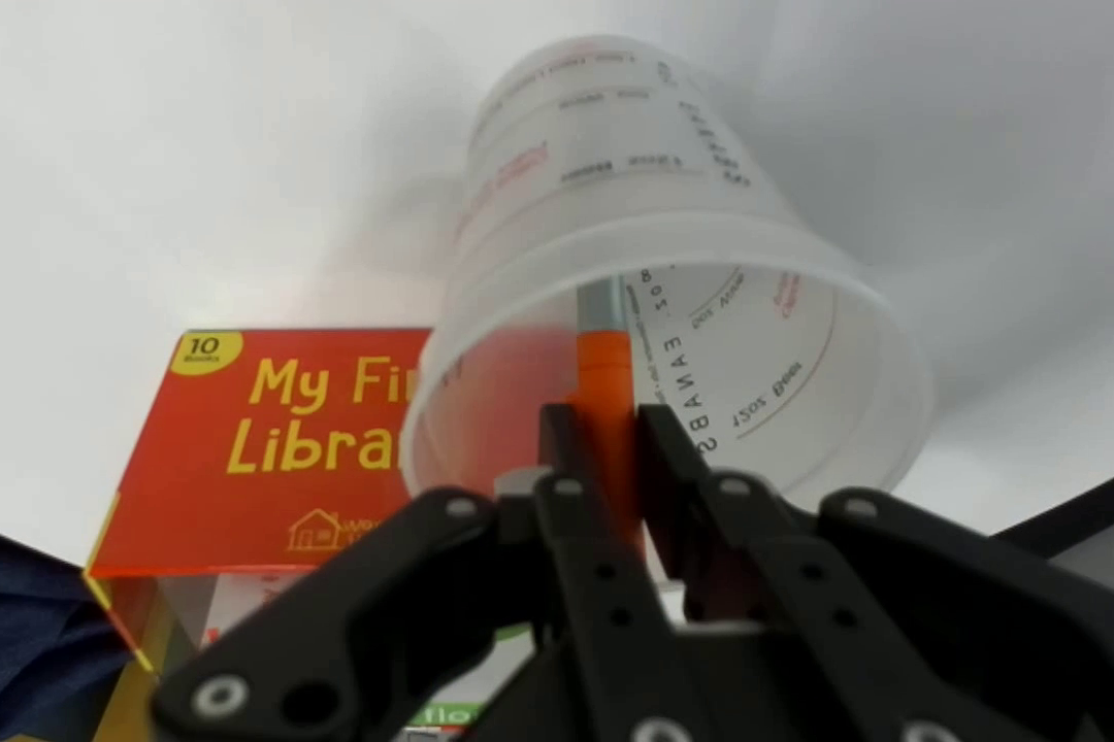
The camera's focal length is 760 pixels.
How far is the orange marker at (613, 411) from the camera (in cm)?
16.6
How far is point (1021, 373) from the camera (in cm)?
28.7
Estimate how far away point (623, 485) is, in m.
0.157
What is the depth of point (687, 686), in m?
0.075
